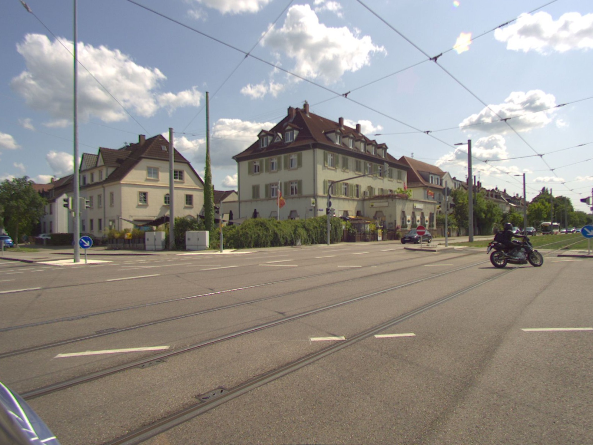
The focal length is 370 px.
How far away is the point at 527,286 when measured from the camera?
764 cm

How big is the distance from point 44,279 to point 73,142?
10964 millimetres

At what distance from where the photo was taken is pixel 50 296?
7855 mm

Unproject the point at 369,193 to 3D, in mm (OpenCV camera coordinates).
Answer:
(9262, -3520, 46490)

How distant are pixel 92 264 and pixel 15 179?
34600 mm

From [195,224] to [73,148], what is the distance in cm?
1185

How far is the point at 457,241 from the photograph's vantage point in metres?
26.6

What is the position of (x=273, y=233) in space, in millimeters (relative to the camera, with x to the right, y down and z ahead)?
(-1774, 819, 29526)

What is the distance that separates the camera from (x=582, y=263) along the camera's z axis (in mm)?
11704

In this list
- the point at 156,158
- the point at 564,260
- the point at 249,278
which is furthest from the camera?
the point at 156,158

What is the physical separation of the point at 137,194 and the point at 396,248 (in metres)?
33.8

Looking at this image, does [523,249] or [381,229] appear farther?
[381,229]

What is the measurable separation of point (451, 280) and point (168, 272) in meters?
8.03

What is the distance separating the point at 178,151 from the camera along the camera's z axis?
48072mm

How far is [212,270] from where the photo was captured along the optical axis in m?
11.8

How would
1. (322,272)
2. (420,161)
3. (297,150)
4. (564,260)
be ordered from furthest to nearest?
(420,161), (297,150), (564,260), (322,272)

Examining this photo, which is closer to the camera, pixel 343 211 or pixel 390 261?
pixel 390 261

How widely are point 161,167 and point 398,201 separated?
29.2 meters

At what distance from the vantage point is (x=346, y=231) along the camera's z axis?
122 ft

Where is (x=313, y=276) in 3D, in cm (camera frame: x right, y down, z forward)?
(48, 144, 1008)

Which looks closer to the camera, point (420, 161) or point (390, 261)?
point (390, 261)

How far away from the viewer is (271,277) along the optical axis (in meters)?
10.3

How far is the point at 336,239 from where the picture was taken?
3474 cm
